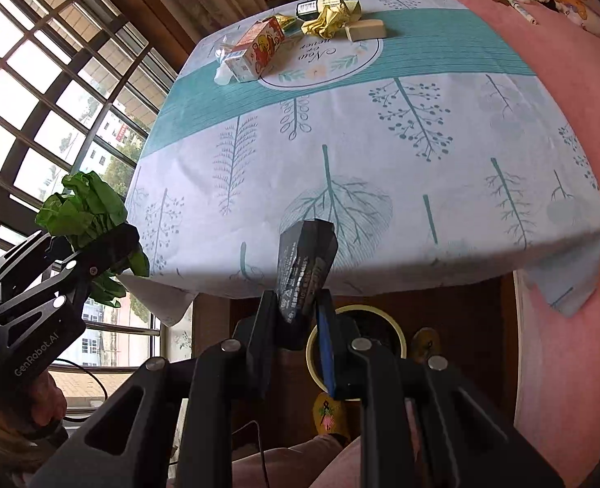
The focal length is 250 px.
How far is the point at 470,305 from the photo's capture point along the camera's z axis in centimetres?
64.5

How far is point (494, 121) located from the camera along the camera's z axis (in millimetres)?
172

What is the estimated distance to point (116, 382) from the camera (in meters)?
0.47

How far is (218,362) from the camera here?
71mm

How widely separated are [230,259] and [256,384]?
17.0 centimetres

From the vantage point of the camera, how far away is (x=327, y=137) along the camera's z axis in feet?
0.76

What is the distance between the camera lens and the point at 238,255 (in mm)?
228

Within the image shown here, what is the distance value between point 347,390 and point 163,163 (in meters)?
0.38

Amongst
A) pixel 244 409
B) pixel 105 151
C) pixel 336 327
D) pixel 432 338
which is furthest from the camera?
pixel 244 409

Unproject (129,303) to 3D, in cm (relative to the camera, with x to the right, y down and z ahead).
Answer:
(-47.0, 17.1, 56.8)

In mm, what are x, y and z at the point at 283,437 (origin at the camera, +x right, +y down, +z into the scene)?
(-59, 713, 722)

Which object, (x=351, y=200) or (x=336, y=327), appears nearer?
(x=336, y=327)

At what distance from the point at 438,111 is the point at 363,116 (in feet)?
0.26

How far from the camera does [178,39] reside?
1.987 feet

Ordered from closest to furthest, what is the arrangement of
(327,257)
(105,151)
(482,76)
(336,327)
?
1. (336,327)
2. (327,257)
3. (482,76)
4. (105,151)

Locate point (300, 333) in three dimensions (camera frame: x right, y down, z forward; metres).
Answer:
(0.000, 0.040, 0.107)

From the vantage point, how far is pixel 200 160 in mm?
291

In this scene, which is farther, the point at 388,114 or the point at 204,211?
the point at 204,211

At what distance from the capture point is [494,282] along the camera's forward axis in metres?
0.63

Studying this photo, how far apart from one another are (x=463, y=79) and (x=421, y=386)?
0.30m

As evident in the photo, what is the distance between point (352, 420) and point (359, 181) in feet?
2.58

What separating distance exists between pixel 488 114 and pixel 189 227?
1.133 ft

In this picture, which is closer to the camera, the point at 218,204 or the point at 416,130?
the point at 416,130
